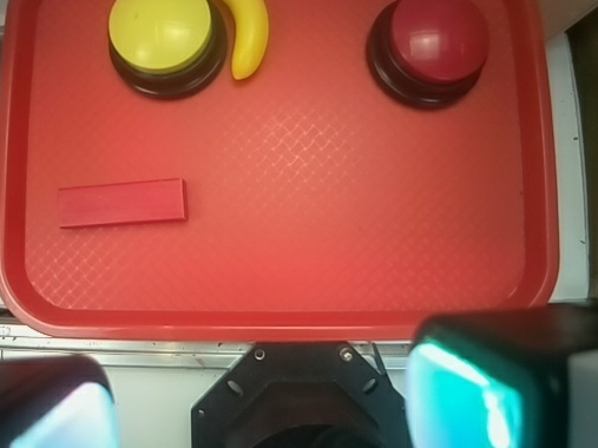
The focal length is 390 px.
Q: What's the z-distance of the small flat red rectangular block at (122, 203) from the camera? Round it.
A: From the viewpoint of this photo, the small flat red rectangular block at (122, 203) is 27 centimeters away.
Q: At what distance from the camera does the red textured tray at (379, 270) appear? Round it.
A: In camera coordinates, the red textured tray at (379, 270) has a depth of 29 centimeters.
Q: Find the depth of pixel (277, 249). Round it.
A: In this image, the depth of pixel (277, 249) is roughly 28 centimeters.
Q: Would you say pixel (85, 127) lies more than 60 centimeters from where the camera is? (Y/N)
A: N
